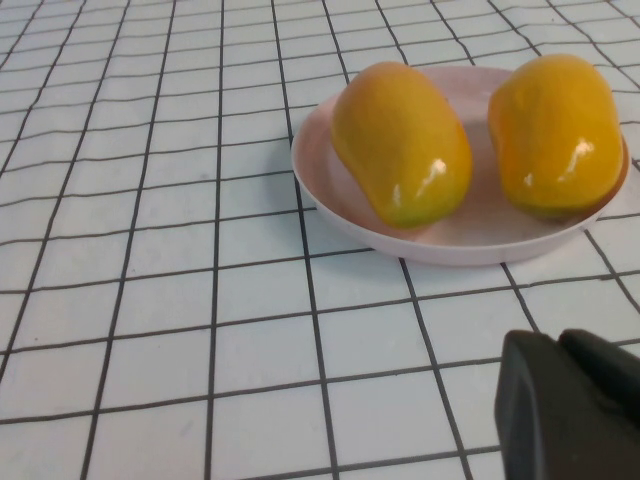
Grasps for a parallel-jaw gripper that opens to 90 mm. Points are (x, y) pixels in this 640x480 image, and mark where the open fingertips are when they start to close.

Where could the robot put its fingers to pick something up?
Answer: [[329, 173], [466, 135]]

